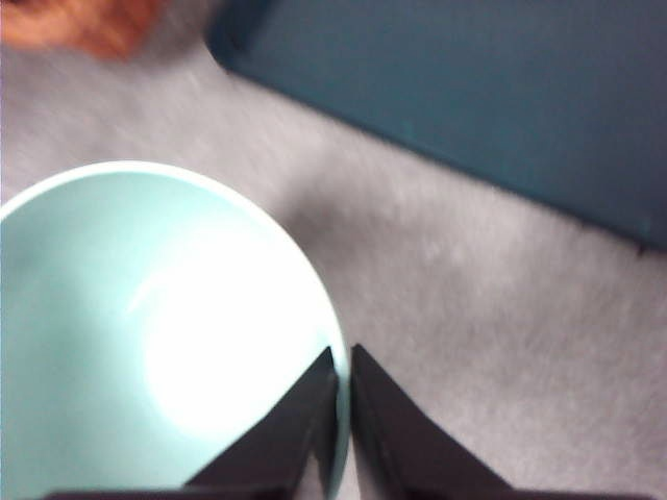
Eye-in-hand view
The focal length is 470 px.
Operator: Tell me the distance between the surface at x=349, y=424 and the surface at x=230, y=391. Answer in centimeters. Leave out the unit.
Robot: 7.4
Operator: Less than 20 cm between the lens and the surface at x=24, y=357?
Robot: Yes.
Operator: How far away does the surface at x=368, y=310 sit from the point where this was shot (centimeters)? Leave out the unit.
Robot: 21.0
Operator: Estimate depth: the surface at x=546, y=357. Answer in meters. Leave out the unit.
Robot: 0.193
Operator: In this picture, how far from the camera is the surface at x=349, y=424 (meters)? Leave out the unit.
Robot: 0.103
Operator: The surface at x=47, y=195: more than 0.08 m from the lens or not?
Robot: Yes.
